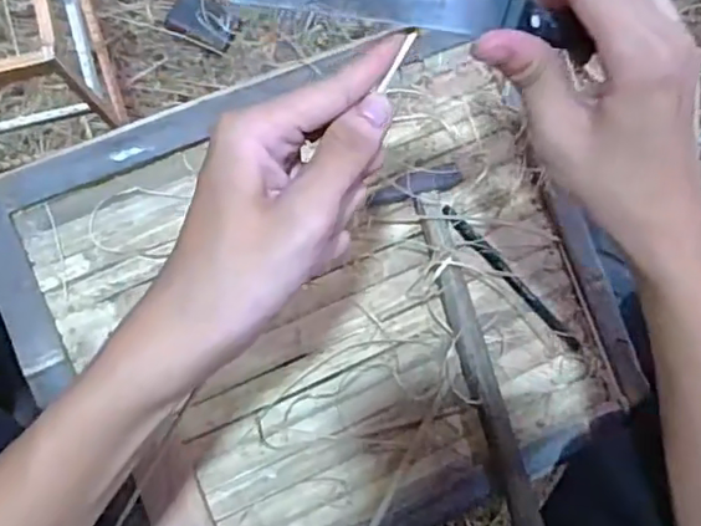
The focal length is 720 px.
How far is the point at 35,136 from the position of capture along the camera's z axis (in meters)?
0.807

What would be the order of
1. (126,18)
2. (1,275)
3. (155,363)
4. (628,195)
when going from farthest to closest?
(126,18)
(1,275)
(628,195)
(155,363)

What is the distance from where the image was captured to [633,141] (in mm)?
304

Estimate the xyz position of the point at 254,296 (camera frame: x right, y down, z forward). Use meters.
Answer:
(-0.035, 0.012, 0.259)

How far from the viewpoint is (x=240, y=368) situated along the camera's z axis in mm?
496

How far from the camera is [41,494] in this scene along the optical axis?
10.05 inches

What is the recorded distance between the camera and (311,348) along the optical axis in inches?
19.76

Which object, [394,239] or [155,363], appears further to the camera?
[394,239]

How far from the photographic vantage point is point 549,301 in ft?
1.751

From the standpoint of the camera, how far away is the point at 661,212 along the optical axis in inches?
12.42

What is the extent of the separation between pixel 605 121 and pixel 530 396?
10.54 inches

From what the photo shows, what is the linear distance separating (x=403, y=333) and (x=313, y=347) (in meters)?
0.066

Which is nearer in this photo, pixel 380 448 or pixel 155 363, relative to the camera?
pixel 155 363

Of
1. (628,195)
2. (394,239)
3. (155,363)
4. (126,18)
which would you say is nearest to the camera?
(155,363)

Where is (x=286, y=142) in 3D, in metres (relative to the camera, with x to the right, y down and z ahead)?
(-0.025, -0.047, 0.274)

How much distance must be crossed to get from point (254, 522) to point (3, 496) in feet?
0.852

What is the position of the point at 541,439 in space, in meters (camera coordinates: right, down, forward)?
(0.138, 0.127, 0.524)

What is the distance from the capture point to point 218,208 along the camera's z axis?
0.874 ft

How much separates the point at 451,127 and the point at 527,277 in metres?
0.125

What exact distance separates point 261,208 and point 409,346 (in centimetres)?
27.1

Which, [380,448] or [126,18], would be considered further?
[126,18]

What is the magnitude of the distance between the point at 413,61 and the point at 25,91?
502 mm

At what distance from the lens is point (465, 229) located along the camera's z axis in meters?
0.520
